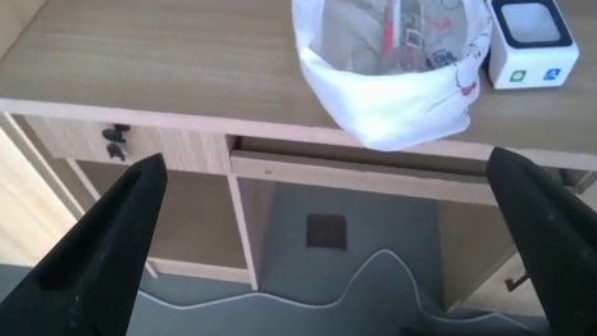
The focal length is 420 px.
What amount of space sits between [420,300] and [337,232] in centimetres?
28.4

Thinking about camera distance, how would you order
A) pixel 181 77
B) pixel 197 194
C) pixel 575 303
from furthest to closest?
pixel 197 194 → pixel 181 77 → pixel 575 303

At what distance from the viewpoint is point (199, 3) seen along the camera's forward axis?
650 mm

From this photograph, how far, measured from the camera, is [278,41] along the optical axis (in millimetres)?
602

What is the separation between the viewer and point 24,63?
1.831 ft

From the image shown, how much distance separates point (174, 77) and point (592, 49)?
588 mm

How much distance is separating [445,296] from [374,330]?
205 mm

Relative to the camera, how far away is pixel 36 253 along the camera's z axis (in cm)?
102.7

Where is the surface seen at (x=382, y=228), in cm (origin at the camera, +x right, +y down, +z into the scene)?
(24.2, 17.8, 121.9)

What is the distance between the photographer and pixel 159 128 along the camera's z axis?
0.558 metres

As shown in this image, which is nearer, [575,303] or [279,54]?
[575,303]

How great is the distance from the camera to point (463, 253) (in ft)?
3.280

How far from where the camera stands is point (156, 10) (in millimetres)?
635

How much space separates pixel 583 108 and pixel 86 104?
24.68 inches

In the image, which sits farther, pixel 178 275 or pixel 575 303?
pixel 178 275

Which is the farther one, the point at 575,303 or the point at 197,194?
the point at 197,194

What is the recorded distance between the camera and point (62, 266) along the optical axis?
0.086 metres

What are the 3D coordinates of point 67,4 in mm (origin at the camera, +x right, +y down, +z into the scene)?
(-353, -249, 637)

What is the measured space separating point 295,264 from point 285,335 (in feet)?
0.621

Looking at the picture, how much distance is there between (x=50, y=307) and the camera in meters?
0.075

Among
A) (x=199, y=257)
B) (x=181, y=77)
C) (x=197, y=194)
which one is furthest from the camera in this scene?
(x=197, y=194)

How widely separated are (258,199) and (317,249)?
0.320 m

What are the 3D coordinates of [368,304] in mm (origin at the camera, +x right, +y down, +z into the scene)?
(181, 356, 1086)
